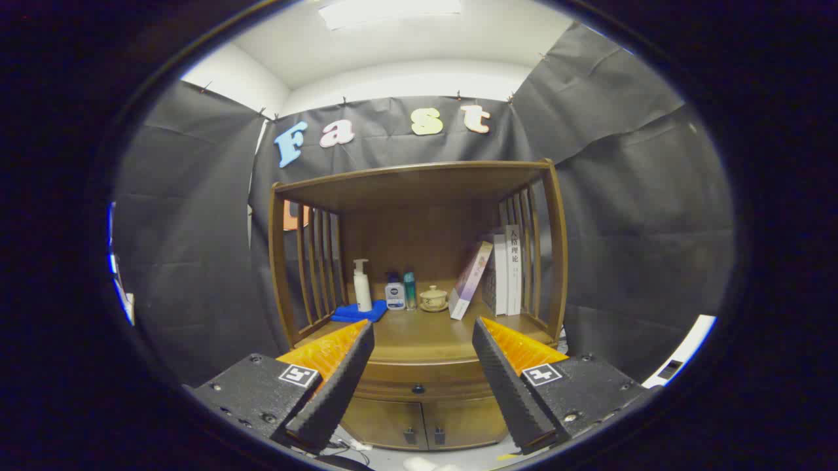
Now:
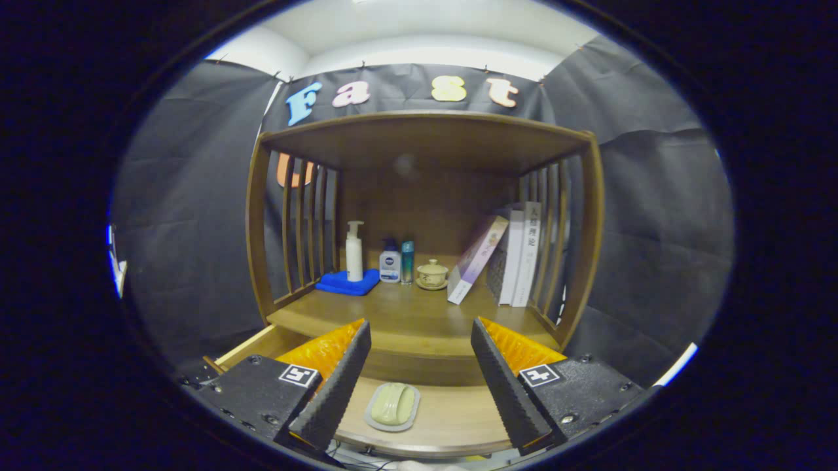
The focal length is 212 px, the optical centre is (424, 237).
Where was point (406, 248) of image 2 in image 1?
[407, 279]
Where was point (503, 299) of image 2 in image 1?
[498, 311]
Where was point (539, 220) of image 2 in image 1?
[518, 240]
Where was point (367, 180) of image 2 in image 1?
[365, 220]
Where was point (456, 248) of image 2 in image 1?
[452, 273]
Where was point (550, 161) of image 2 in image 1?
[521, 188]
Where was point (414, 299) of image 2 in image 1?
[420, 321]
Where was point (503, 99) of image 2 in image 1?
[477, 125]
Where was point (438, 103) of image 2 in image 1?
[418, 137]
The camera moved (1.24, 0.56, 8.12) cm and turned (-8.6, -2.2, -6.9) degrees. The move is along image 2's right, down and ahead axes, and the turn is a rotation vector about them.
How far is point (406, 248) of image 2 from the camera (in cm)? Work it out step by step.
Match in image 1: (407, 279)
Lens distortion: small
With the camera's turn undone = (407, 279) rotated by (8.6, 2.2, 6.9) degrees = (412, 245)
Parallax in x = 412 - 406 = 6 px, too small to triangulate
Estimated depth ≈ 56.6 cm
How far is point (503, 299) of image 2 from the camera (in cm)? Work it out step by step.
Match in image 1: (498, 311)
Lens distortion: too large to triangulate
Estimated depth ≈ 42.9 cm
